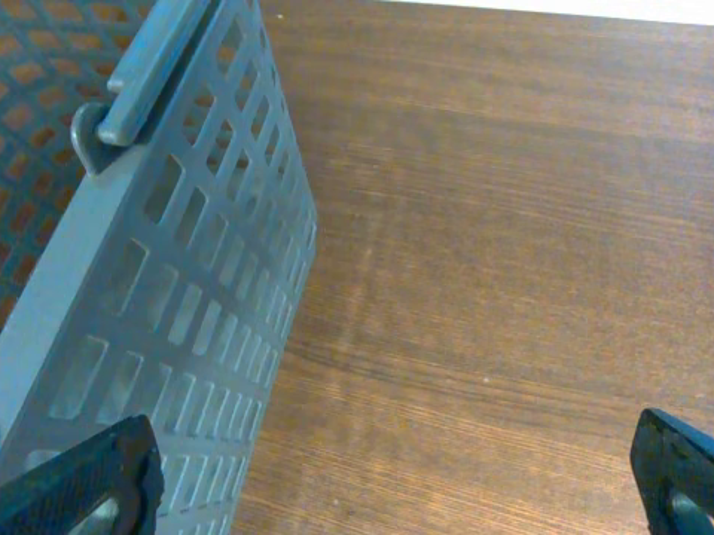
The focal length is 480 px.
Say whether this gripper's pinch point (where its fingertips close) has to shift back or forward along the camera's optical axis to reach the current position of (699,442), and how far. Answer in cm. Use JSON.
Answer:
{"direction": "back", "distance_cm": 2.1}

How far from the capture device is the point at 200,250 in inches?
8.93

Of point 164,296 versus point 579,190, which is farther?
point 579,190

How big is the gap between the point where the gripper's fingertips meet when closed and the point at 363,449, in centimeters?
28.9

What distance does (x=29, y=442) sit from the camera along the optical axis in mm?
140

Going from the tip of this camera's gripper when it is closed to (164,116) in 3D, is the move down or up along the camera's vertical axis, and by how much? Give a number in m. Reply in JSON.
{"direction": "up", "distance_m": 0.083}

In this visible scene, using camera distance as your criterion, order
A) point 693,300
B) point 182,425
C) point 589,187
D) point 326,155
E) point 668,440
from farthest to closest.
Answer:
point 326,155 > point 589,187 > point 693,300 > point 182,425 > point 668,440

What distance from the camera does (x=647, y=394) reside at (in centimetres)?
33.6

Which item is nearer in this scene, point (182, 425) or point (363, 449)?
point (182, 425)

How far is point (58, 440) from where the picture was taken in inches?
6.03

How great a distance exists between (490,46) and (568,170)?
6.81 inches

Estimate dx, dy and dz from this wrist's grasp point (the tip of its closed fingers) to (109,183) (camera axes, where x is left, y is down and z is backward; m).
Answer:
(0.083, -0.060, -0.059)

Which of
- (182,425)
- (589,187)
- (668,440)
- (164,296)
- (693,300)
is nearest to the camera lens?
(668,440)

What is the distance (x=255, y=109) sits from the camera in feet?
0.846

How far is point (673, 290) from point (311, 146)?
13.93 inches

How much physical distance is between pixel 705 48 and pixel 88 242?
21.96 inches

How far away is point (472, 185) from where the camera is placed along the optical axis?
1.437 feet

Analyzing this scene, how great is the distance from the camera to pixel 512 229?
412 millimetres

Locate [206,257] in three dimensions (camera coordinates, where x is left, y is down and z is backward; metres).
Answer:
(0.071, -0.005, -0.235)

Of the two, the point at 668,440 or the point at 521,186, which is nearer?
the point at 668,440

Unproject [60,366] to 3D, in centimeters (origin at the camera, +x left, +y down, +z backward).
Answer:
(8.6, 2.9, -14.8)

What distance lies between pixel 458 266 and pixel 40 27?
35.3 cm

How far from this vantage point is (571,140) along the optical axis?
17.12 inches

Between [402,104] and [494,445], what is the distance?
0.336 m

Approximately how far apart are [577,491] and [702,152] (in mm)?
313

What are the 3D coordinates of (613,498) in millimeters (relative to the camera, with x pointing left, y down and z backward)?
(-177, 159, -315)

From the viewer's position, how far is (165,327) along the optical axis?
0.690ft
